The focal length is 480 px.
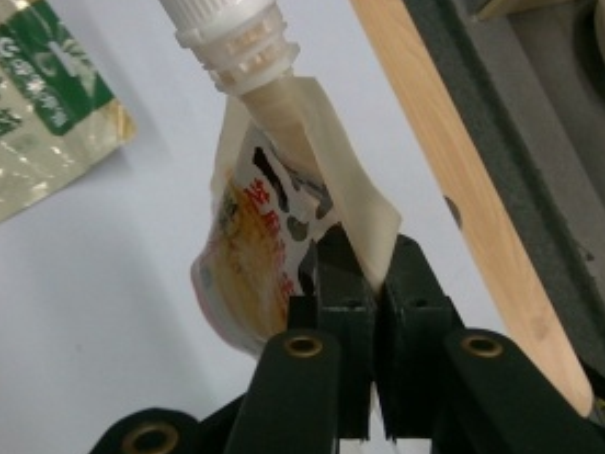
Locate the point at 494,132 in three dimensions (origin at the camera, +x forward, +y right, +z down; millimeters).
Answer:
(1382, 564, -277)

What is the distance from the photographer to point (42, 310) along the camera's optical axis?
301 millimetres

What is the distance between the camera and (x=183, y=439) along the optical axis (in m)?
0.06

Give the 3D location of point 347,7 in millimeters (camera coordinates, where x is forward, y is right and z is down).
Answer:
(465, 44, -213)

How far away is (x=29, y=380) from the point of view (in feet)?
0.95

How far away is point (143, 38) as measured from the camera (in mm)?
376

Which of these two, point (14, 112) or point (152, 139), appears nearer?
point (14, 112)

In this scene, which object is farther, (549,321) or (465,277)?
(549,321)

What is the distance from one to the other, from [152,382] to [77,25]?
264 millimetres

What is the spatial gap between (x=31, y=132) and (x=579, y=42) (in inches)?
73.96

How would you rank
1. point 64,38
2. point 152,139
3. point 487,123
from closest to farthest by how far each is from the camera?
point 64,38 → point 152,139 → point 487,123

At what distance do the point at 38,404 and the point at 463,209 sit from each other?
0.39 meters

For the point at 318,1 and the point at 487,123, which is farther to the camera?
the point at 487,123

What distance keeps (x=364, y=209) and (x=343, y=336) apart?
0.03m

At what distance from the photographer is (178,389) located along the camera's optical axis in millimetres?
318

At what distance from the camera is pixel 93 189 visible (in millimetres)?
332

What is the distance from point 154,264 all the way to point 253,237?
0.21m

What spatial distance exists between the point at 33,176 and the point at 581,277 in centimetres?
145.8

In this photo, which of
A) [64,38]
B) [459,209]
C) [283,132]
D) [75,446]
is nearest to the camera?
[283,132]

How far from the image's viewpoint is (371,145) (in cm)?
43.1

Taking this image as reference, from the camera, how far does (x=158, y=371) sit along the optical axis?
1.039ft

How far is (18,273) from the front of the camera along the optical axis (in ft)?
0.99

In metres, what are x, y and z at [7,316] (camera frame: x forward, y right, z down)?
(0.293, -0.179, 0.055)
